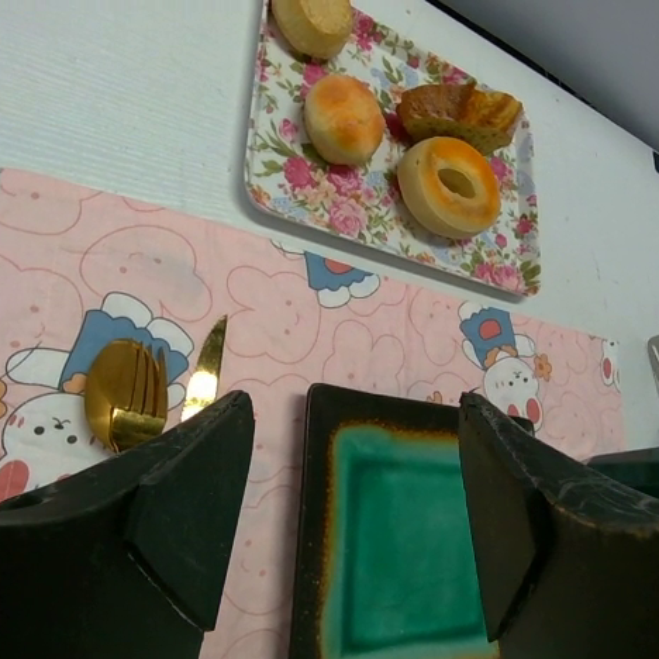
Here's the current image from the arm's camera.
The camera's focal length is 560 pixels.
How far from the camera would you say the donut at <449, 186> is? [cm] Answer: I'd say 46.3 cm.
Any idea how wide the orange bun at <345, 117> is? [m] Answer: I'd estimate 0.063 m.
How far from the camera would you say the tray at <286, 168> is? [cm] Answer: I'd estimate 40.3 cm.
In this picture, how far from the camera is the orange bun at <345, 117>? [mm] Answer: That's 396 mm.
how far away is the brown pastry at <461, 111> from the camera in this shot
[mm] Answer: It's 437 mm away.
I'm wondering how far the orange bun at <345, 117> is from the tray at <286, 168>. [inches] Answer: Close to 2.2 in.
